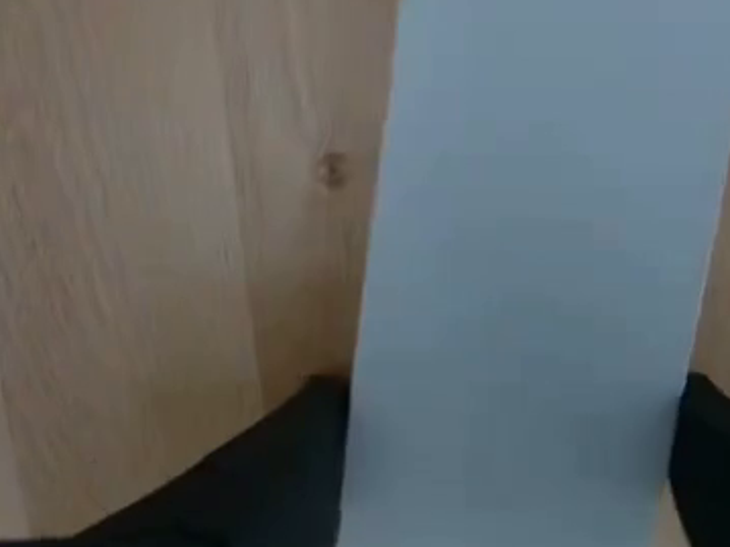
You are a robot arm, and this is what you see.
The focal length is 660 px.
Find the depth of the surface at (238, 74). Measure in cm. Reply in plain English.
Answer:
In camera coordinates, the surface at (238, 74) has a depth of 9.0 centimetres.
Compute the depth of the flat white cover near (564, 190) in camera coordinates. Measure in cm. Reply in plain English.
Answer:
From the viewpoint of this photo, the flat white cover near (564, 190) is 8.7 centimetres away.
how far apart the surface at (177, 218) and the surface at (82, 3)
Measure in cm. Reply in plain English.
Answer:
The distance from the surface at (177, 218) to the surface at (82, 3) is 3.0 centimetres.
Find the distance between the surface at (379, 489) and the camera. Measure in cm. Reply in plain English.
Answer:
In camera coordinates, the surface at (379, 489) has a depth of 9.6 centimetres.
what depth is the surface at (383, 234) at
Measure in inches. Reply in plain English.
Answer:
Looking through the camera, the surface at (383, 234) is about 3.6 inches away.
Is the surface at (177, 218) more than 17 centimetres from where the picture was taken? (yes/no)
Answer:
No
